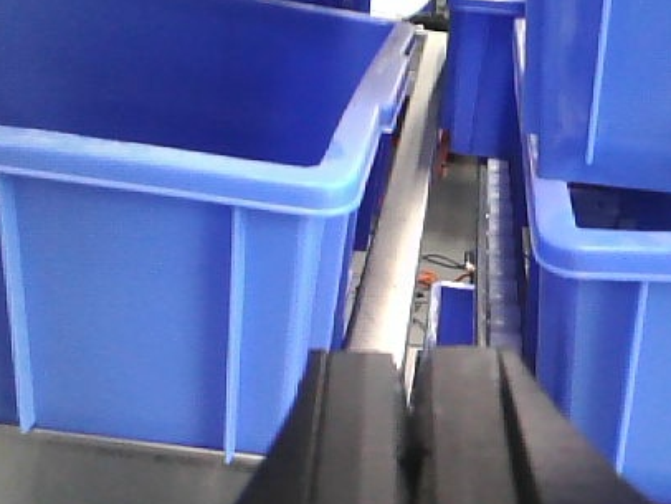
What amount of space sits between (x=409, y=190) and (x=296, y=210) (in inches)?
13.54

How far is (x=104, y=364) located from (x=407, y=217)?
0.287 metres

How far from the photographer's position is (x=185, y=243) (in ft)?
1.169

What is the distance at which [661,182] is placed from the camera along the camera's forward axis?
1.237 feet

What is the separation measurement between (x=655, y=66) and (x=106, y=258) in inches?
9.88

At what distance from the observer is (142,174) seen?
0.332 metres

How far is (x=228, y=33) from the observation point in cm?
63.1

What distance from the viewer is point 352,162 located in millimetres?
349

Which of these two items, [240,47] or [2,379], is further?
[240,47]

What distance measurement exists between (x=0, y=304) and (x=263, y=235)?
0.128 meters

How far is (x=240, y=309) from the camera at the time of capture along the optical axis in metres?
0.372

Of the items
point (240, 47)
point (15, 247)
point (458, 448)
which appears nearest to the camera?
point (458, 448)

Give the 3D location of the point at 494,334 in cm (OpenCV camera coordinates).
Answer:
(10.6, 5.5, 54.2)

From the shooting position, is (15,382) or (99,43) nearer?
(15,382)

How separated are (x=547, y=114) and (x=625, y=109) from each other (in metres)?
0.039

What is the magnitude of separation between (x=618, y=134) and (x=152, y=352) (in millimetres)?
238

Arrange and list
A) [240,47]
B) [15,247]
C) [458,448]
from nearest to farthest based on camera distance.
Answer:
[458,448] → [15,247] → [240,47]

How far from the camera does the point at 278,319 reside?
0.371 metres

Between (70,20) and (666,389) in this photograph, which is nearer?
(666,389)

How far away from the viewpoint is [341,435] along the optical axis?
0.314 feet

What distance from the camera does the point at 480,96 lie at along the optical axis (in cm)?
81.7

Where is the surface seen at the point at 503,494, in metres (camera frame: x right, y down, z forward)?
(0.018, 0.025, 0.088)

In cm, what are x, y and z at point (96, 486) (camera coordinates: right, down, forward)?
(-11.6, 11.4, 42.4)
